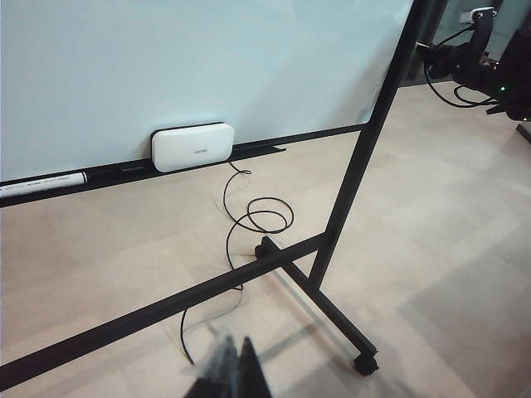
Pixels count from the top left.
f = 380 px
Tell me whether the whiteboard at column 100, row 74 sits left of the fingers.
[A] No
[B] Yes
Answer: B
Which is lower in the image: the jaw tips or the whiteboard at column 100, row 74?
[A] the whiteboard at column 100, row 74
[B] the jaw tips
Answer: B
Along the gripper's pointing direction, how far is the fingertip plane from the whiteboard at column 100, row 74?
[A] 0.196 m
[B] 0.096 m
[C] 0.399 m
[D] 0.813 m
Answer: C
